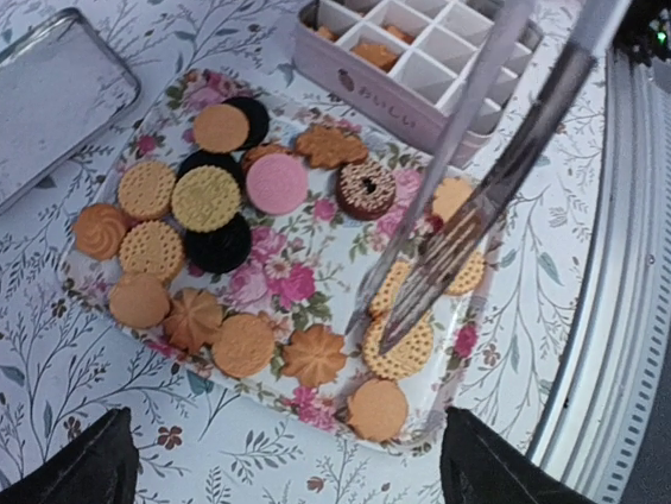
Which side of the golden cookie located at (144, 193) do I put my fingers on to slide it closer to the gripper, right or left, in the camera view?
left
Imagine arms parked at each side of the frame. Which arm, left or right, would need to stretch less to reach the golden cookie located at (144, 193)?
left
